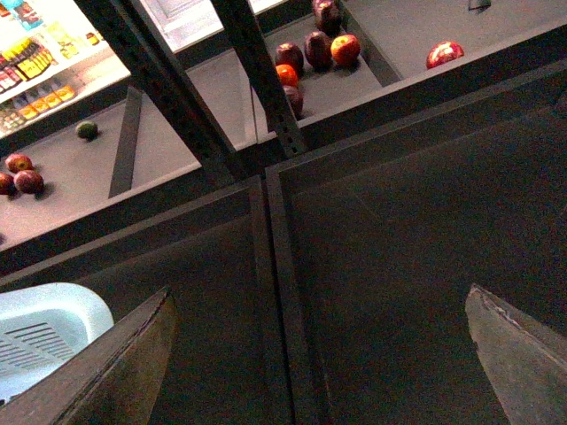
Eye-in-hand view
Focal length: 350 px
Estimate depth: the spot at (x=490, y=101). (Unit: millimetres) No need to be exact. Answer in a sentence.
That's 585 mm.
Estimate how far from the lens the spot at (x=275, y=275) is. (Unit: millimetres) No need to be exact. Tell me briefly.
About 546 mm from the camera.
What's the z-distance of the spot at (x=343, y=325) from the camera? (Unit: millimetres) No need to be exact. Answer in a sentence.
The camera is 500 mm from the spot at (x=343, y=325).
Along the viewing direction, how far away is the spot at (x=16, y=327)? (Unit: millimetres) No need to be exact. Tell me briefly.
Looks like 250 mm.
